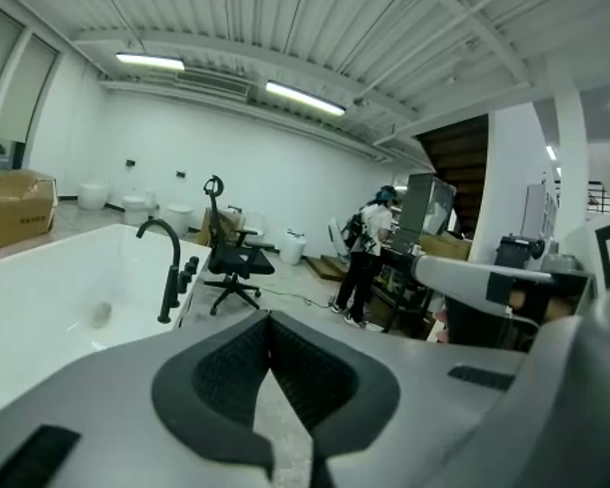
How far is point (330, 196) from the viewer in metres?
4.266

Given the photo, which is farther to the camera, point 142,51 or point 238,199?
point 238,199

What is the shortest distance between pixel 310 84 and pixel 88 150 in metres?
4.581

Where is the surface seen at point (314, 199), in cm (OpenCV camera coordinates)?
(20.8, -92.8, 417.0)

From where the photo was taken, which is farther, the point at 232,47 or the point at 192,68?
the point at 192,68

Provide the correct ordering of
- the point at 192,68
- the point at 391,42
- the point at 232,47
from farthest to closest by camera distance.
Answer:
the point at 192,68, the point at 232,47, the point at 391,42

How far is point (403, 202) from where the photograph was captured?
3126mm

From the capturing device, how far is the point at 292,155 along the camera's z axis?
12.561ft

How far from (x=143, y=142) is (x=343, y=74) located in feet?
12.599

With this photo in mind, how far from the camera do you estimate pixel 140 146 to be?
9.392 feet

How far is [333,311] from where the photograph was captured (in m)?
2.471

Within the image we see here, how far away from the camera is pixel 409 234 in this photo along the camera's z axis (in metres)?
2.957

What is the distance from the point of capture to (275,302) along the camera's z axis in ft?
7.243

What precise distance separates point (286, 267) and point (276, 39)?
3.354 meters

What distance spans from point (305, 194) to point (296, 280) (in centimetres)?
189.4

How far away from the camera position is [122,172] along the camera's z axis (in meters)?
2.865

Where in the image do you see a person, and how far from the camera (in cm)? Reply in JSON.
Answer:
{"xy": [358, 259], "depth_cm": 233.4}

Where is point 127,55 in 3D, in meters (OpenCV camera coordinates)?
(-2.422, -2.644, 1.397)
